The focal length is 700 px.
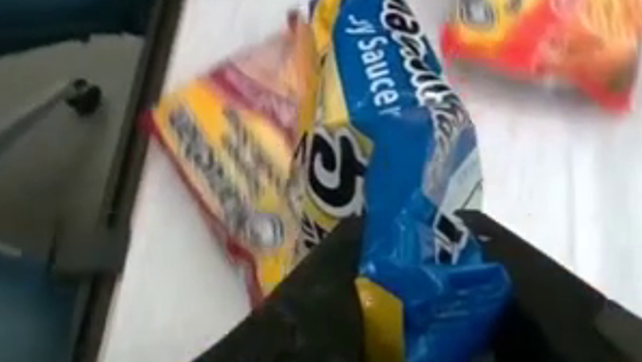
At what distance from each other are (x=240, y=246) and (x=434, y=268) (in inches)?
10.78

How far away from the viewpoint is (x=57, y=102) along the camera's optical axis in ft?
4.059

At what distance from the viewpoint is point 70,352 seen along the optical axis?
1.233ft

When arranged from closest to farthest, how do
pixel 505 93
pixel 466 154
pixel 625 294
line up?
pixel 466 154
pixel 625 294
pixel 505 93

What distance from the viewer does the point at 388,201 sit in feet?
0.305

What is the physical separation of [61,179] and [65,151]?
5.3 centimetres

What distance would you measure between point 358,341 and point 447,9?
0.380 m

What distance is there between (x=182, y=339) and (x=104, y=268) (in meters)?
0.059

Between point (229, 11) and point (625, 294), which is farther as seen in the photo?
point (229, 11)

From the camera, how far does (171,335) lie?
37.0 centimetres

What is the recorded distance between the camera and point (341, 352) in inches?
2.58

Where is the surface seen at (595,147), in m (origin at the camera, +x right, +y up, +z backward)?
(0.154, 0.019, -0.388)

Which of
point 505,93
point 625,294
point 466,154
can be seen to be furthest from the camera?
point 505,93

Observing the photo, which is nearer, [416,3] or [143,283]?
[143,283]

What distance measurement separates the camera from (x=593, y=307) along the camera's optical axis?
0.073m

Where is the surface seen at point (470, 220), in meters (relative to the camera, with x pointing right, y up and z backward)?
(0.022, -0.006, -0.102)

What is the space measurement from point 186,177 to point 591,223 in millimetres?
217

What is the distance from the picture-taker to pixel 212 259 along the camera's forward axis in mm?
383

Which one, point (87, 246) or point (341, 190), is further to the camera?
point (87, 246)

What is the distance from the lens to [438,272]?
0.082 m

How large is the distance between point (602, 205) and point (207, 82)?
225 millimetres

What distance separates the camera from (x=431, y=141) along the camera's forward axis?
10.1 cm

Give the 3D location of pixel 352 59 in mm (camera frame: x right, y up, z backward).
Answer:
(5, 20, -116)
